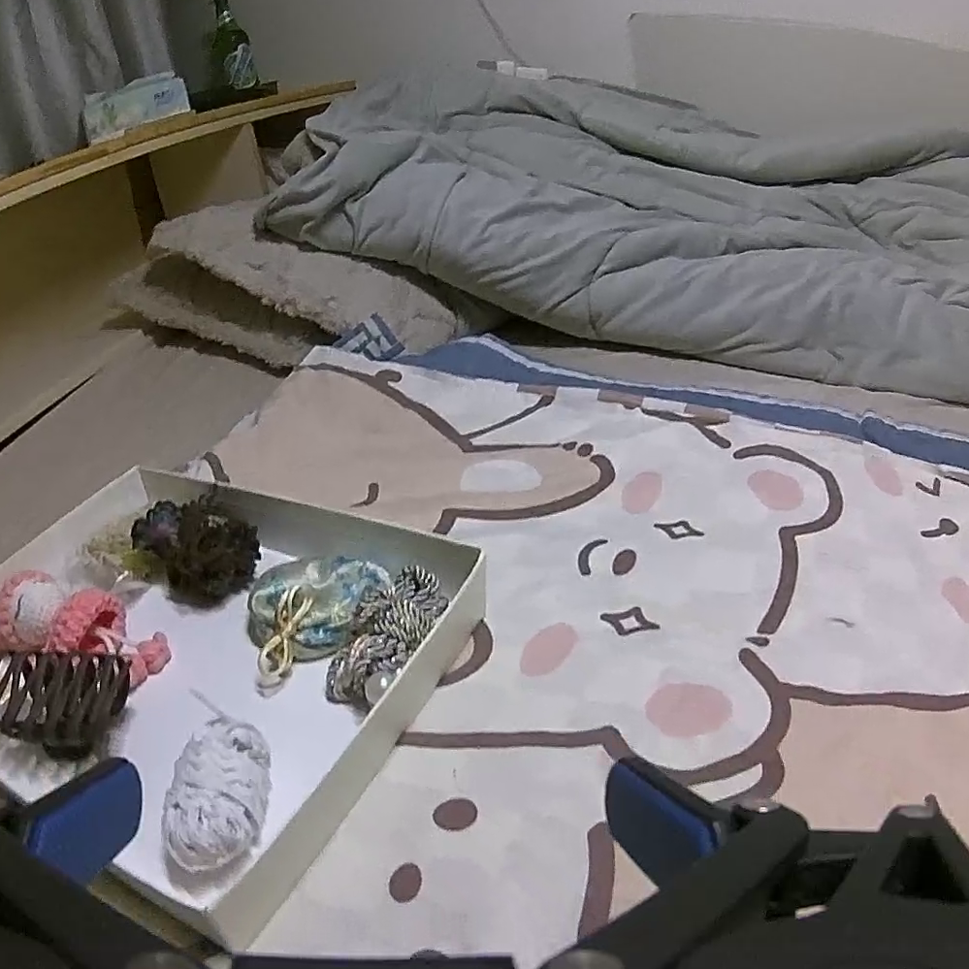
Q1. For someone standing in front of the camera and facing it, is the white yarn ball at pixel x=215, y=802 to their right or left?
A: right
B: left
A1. A

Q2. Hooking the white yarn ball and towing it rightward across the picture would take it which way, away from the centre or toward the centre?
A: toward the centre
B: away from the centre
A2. A

